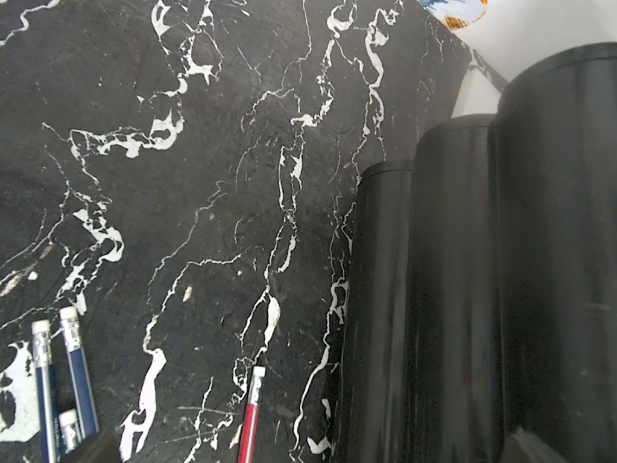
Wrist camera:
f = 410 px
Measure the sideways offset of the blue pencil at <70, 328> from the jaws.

That's 116 mm left.

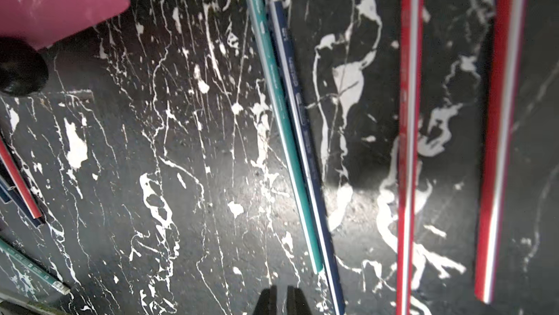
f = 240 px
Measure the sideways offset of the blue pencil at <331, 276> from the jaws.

That's 29 mm right.

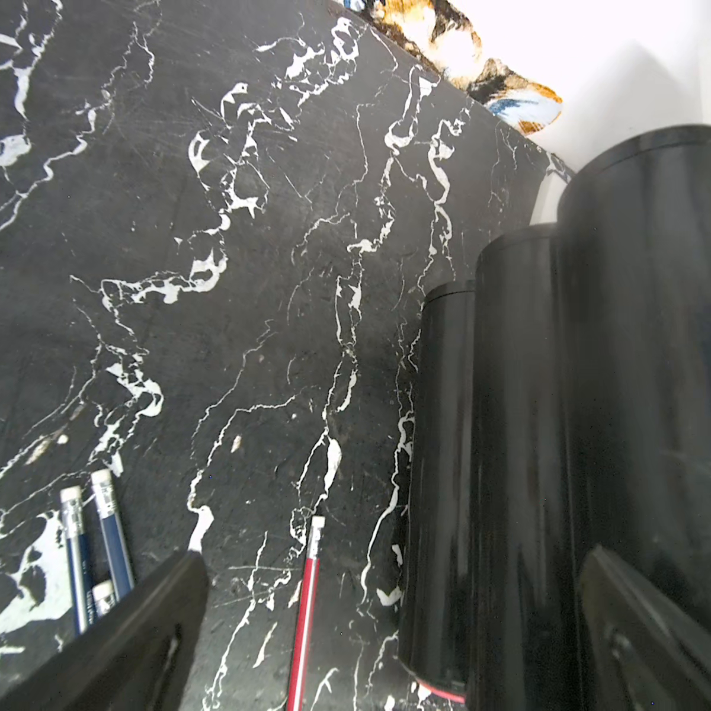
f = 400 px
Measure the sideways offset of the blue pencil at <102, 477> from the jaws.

That's 132 mm left.

